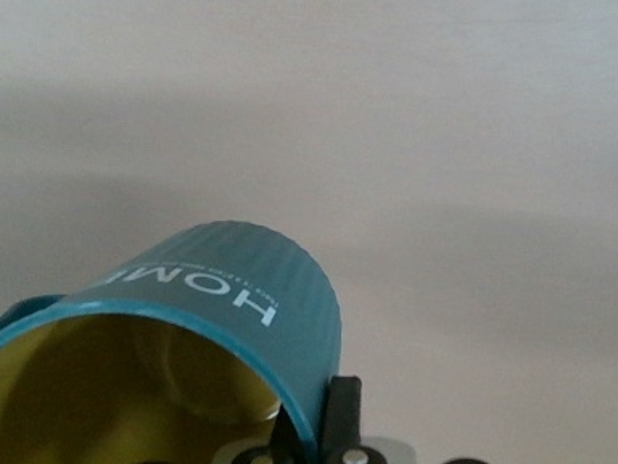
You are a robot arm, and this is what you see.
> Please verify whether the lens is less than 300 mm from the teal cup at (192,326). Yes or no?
yes
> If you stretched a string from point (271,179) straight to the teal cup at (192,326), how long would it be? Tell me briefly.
Estimated: 251 mm.
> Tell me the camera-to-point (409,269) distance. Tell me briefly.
About 382 mm from the camera.
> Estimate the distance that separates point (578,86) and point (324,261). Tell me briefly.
Estimated: 183 mm.
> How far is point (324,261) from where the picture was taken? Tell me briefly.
Looks like 384 mm.
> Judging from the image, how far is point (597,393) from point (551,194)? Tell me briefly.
It's about 139 mm.
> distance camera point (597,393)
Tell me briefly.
Roughly 398 mm.
